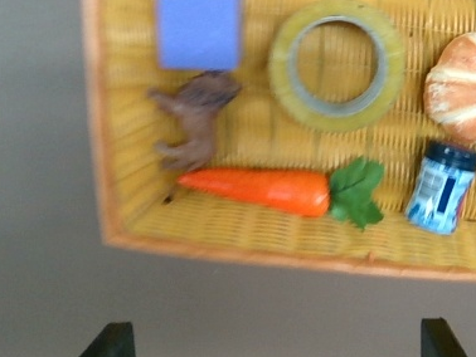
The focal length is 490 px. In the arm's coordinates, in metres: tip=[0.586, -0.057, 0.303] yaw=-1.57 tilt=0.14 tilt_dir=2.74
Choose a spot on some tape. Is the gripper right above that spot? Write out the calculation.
Tape: at (317, 113)
Spot straight below the gripper: (314, 134)
Offset right in the picture ≈ 0.005 m
Offset up in the picture ≈ 0.027 m
Picture right, in the arm's axes = (cos(yaw), sin(yaw)) = (cos(-1.57), sin(-1.57)) = (0.001, -1.000)
Picture up, in the arm's axes = (-sin(yaw), cos(yaw)) = (1.000, 0.001)
Move = offset right * picture right + offset up * picture up = 0.005 * (0.001, -1.000) + 0.027 * (1.000, 0.001) = (0.027, -0.005) m
New position = tip + move = (0.586, -0.057) + (0.027, -0.005) = (0.613, -0.062) m
Length of the move = sqrt(0.027^2 + (-0.005)^2) = 0.027 m
Lined up (within 0.02 m)? 0.027 >= 0.02, so no
